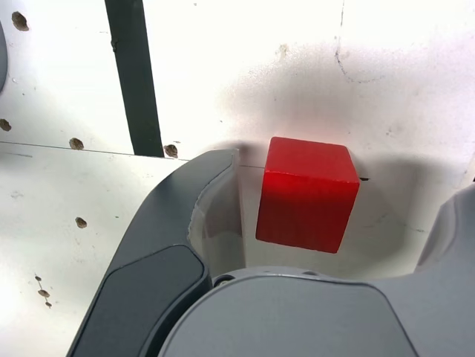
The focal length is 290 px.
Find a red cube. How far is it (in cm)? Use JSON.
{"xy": [310, 185], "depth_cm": 12.0}
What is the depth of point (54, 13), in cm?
14.8
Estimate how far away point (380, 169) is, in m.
0.154
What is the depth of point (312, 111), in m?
0.146
